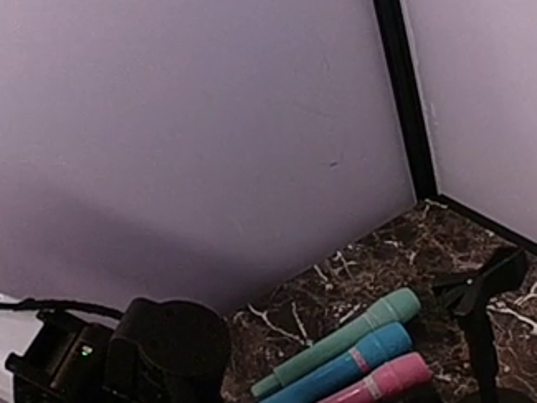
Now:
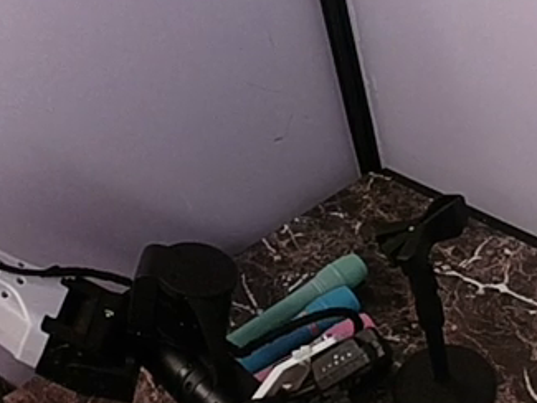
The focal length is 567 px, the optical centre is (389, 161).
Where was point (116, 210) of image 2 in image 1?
[166, 234]
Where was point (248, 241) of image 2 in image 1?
[300, 268]
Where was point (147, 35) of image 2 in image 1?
[200, 59]
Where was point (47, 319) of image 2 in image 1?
moved
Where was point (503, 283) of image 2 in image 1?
out of view
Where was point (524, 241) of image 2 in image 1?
out of view
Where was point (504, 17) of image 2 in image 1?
out of view
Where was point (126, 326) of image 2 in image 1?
moved
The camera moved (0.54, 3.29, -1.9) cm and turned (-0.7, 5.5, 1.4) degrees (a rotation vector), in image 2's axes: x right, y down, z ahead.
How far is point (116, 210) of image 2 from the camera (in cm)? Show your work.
In image 1: (166, 234)
Lens distortion: too large to triangulate
Estimated depth: about 74.8 cm
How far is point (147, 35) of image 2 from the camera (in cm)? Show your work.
In image 1: (200, 59)
Lens distortion: too large to triangulate
Estimated depth: about 71.0 cm
